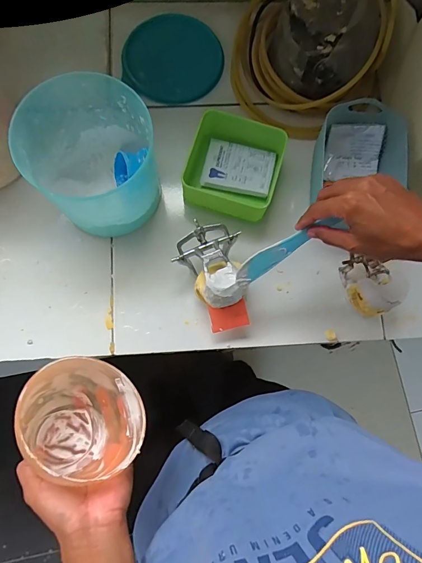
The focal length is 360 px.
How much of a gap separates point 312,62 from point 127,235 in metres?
0.381

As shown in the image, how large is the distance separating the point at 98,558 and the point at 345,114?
0.613 m

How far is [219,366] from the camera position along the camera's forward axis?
3.985 feet

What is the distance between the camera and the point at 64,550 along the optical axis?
30.9cm

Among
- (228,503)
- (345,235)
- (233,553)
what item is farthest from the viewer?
(345,235)

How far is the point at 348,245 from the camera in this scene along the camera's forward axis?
0.376 metres

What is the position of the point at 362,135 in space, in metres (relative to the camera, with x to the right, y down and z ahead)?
(0.231, -0.223, 0.551)

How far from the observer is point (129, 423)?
39.2 cm

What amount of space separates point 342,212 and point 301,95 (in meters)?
0.331

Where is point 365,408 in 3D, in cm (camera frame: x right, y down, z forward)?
(56.3, 46.1, 131.1)

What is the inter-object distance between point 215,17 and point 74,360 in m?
0.635

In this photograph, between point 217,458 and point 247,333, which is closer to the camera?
point 217,458

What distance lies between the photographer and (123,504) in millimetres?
334

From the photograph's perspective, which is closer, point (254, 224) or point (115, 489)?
point (115, 489)

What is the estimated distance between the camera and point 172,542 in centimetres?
32.6

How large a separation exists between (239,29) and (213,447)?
0.642 m

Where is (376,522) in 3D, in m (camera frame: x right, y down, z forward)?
(0.109, 0.158, 0.236)

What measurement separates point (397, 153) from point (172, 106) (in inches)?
14.19

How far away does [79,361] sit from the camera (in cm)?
38.7

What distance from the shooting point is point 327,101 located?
1.843ft

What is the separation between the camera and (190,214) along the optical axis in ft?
1.842

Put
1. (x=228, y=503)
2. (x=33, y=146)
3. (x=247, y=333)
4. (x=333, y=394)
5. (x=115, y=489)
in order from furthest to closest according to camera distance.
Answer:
(x=333, y=394)
(x=247, y=333)
(x=33, y=146)
(x=115, y=489)
(x=228, y=503)

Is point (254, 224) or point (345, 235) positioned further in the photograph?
point (254, 224)
